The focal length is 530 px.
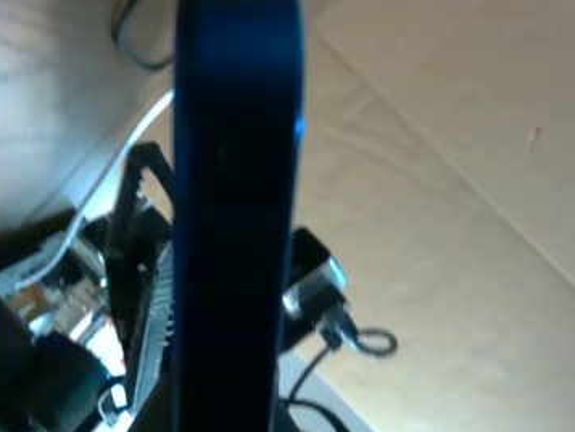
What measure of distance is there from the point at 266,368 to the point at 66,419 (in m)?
0.370

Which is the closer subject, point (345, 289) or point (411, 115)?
point (411, 115)

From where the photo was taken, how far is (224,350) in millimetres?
60

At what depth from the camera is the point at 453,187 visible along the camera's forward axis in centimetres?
86.9

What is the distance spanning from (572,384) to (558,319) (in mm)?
111

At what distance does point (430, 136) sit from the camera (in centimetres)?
85.9

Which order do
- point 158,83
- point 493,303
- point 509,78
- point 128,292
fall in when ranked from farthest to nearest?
point 493,303
point 509,78
point 158,83
point 128,292

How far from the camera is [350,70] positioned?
33.76 inches

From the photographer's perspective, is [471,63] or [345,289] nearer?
[471,63]

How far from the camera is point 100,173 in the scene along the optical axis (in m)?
0.563

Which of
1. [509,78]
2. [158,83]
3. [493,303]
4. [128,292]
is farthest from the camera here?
[493,303]

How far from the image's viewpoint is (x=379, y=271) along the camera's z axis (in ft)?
2.991

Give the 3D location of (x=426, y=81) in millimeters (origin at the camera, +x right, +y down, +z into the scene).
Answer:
(211, -209, 845)

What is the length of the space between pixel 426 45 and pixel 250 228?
851 mm

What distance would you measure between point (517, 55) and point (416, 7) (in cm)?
16.5

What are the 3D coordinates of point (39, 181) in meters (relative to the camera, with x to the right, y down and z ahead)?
(-0.210, -0.029, 0.419)

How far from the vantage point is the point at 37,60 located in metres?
0.264

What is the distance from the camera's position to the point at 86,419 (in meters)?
0.389

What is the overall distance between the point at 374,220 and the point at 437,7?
0.341m

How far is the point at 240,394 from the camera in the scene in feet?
0.207

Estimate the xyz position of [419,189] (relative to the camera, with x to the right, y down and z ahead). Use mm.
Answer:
(208, -43, 877)

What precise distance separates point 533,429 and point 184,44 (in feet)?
3.397

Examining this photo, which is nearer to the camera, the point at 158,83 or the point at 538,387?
the point at 158,83
